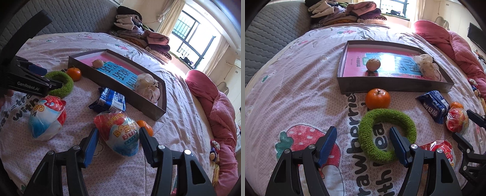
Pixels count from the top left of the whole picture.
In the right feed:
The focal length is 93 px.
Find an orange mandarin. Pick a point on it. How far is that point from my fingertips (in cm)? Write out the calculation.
Where the fingertips would meet: pixel (363, 127), depth: about 13.1 cm
Orange mandarin: pixel (377, 98), depth: about 13.1 cm
Forward = object depth - fingertip depth = 13.1 - 13.1 = 0.0 cm
Right of the fingertips: about 2.0 cm
Down from the fingertips: about -4.2 cm
Distance = sqrt(forward^2 + right^2 + down^2) = sqrt(0.0^2 + 2.0^2 + (-4.2)^2) = 4.7 cm
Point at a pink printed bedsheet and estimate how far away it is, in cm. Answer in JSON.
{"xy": [297, 90], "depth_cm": 16.7}
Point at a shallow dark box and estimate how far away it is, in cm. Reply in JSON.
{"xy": [395, 86], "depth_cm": 16.4}
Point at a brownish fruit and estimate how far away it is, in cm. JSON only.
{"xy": [373, 64], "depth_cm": 18.4}
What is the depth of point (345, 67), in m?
0.212
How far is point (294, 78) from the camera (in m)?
0.183
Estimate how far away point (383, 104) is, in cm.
13.3
